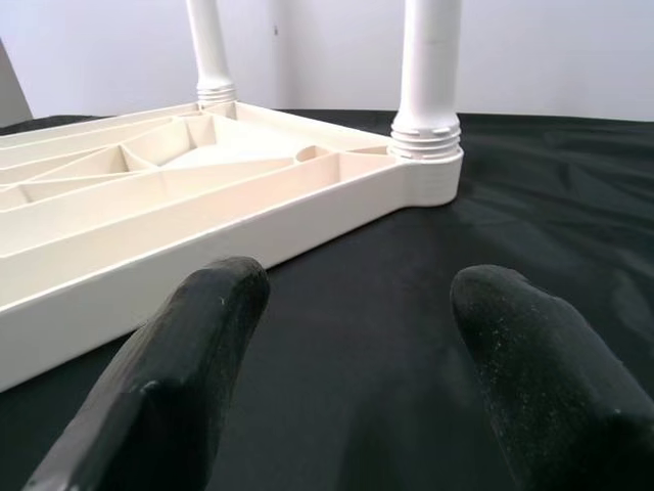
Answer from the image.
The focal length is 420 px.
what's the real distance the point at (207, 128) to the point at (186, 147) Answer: 3.6 cm
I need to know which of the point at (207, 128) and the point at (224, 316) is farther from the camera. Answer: The point at (207, 128)
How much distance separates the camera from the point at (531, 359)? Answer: 6.8 cm
